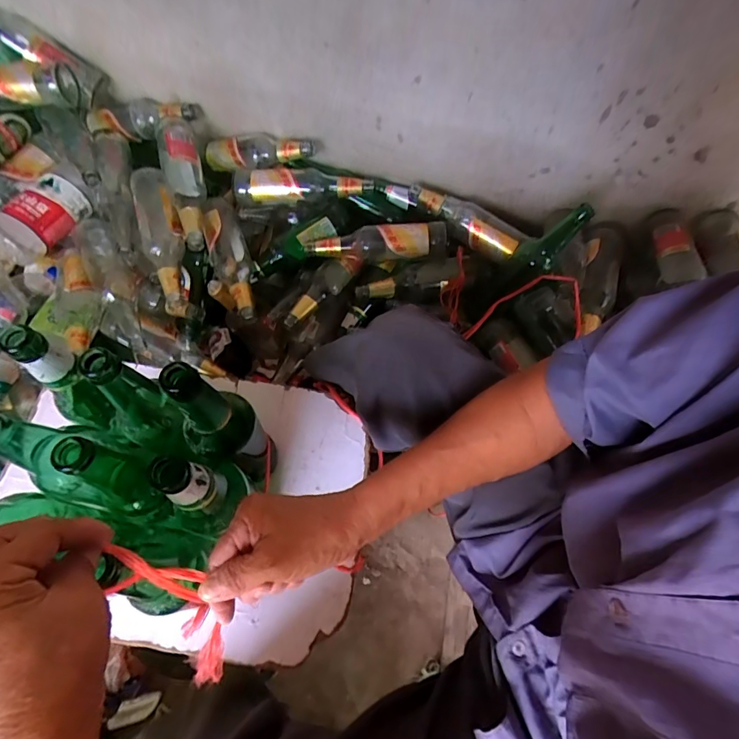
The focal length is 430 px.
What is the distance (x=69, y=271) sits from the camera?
751 mm

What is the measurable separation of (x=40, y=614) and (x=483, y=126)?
2.676 feet

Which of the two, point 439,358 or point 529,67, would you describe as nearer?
point 439,358

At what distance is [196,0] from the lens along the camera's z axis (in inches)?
24.43

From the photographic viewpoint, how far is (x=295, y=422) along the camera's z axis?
1.926 ft

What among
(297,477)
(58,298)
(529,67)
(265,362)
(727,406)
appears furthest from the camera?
(265,362)

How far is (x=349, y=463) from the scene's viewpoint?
1.872 feet

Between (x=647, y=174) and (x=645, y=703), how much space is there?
77.3 cm

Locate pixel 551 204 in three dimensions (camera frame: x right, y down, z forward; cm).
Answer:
(34.2, -31.1, 81.5)

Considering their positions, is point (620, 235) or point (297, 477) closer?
point (297, 477)

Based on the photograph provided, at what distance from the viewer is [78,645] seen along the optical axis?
0.206m

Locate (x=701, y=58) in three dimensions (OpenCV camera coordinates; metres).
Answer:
(0.436, -0.408, 0.567)

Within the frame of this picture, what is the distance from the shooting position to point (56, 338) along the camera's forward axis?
2.359ft

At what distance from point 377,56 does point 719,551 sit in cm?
70.8

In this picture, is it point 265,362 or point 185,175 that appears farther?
point 265,362

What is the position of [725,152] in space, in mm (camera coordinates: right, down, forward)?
(539, -330, 656)

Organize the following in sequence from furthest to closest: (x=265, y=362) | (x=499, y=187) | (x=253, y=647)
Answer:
1. (x=265, y=362)
2. (x=499, y=187)
3. (x=253, y=647)

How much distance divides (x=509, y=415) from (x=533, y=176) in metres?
0.592

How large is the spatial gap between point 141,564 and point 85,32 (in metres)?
0.861

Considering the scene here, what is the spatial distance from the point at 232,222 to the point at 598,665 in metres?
0.781

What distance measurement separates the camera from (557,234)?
657 mm

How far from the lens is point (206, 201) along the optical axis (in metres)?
0.768

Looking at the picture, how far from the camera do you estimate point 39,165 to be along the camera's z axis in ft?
2.536
